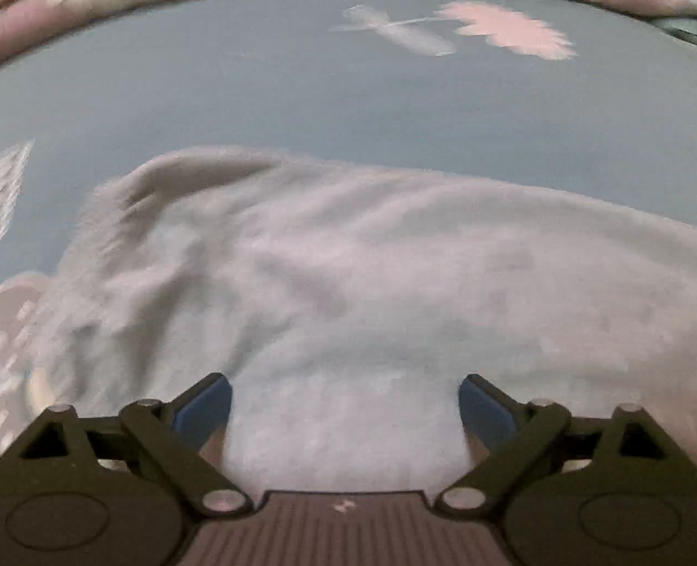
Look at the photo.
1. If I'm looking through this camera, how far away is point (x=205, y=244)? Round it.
7 in.
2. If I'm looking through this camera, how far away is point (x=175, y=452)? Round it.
3 in.
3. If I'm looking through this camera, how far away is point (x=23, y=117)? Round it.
10 in.
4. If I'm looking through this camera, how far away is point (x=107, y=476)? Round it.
2 in.
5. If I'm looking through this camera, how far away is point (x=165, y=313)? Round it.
6 in.
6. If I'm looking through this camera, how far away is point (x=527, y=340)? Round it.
6 in.
